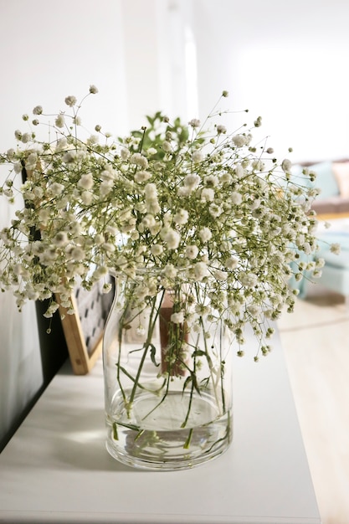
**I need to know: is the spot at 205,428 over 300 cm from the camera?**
no

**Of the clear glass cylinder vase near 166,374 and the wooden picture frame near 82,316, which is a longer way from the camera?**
the wooden picture frame

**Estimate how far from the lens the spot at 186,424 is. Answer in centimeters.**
125.2 cm

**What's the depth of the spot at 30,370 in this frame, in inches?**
58.6 in

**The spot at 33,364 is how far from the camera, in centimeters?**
150.4 cm

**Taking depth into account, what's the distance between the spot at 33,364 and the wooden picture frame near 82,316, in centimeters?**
11.8 cm

